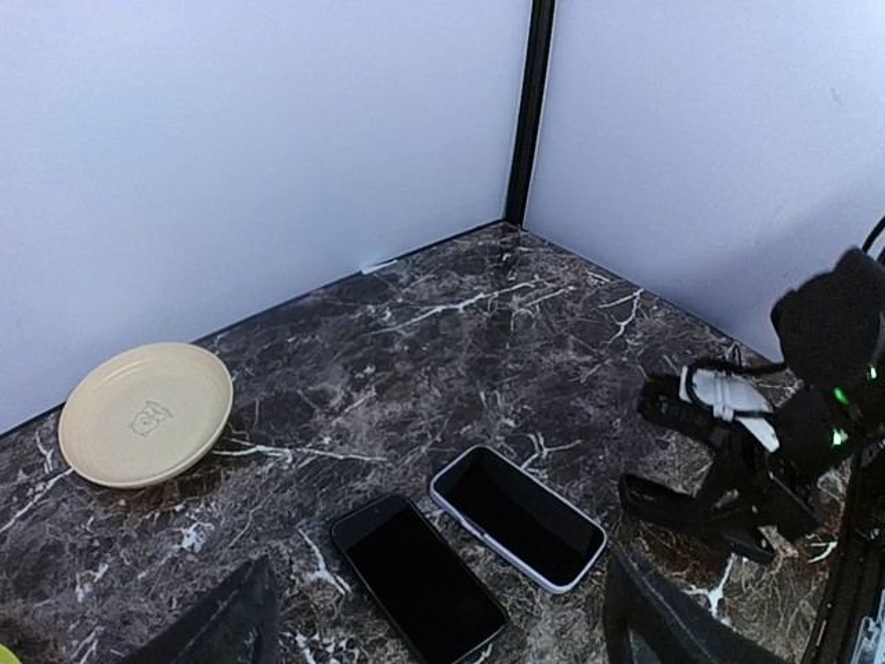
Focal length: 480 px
Input: From the camera's view, which way would the white-edged phone at x=530, y=524 have to be slid to move it away from the gripper, left or right? Answer in JSON.
Output: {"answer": "right"}
Input: Nudging the white-edged phone at x=530, y=524 sideways with fingers on its left side in the camera's view: toward the gripper or away from the gripper? Answer in JSON.
Output: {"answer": "away from the gripper"}
